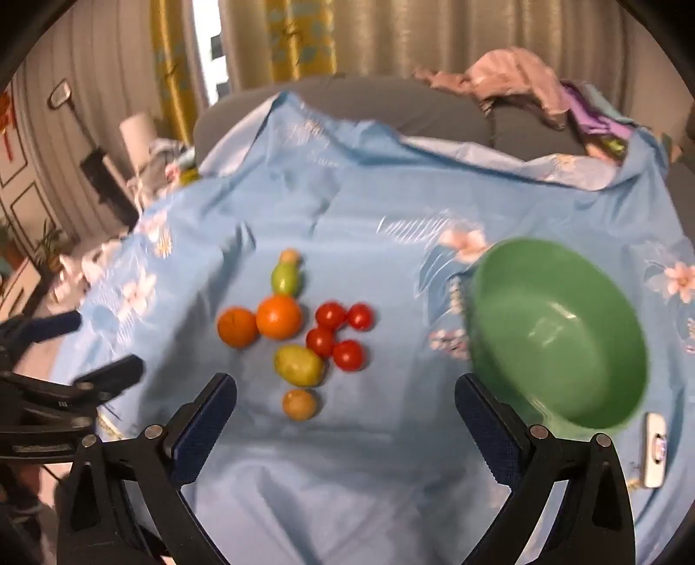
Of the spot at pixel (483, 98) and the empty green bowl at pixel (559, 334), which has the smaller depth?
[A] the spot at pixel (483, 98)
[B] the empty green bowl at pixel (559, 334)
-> [B] the empty green bowl at pixel (559, 334)
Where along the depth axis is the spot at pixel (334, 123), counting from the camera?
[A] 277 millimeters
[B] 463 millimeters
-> [B] 463 millimeters
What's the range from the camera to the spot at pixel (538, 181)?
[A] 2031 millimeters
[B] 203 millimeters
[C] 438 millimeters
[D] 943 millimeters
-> [C] 438 millimeters
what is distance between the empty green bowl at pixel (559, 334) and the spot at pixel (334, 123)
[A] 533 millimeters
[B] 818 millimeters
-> [A] 533 millimeters
